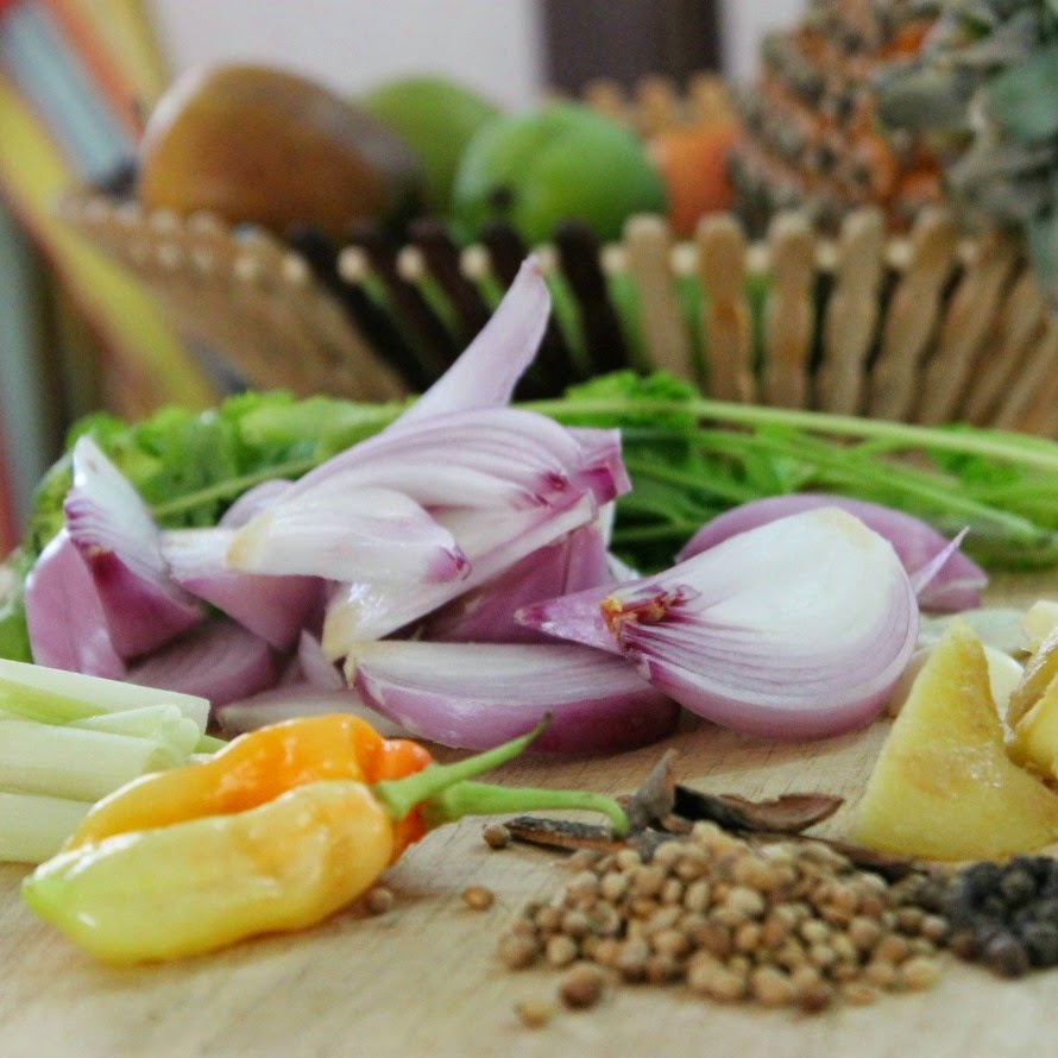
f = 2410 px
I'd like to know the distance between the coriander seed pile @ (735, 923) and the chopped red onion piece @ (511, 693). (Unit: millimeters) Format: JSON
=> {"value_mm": 65}
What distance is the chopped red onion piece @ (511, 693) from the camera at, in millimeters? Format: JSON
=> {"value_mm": 346}
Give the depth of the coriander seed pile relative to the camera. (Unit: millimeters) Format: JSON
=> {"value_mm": 293}
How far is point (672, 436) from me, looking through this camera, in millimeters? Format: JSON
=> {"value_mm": 416}
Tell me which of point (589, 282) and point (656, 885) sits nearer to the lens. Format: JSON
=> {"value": "point (656, 885)"}
